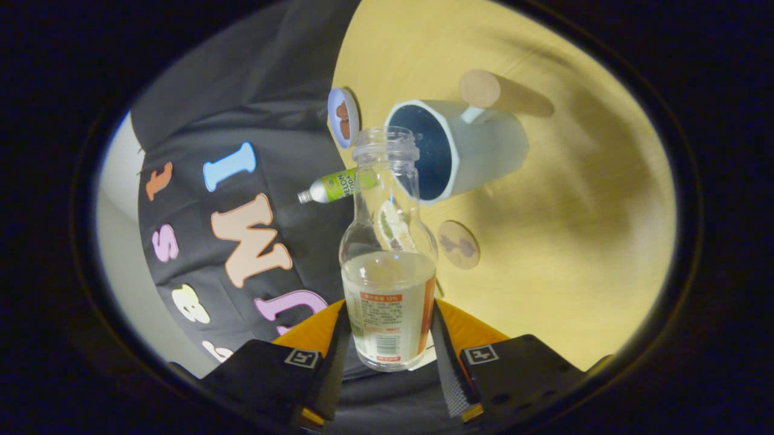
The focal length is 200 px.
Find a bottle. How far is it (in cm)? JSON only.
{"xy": [388, 251], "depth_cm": 10.0}
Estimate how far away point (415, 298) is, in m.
0.102
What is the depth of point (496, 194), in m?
0.201
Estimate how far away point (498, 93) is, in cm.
6.3
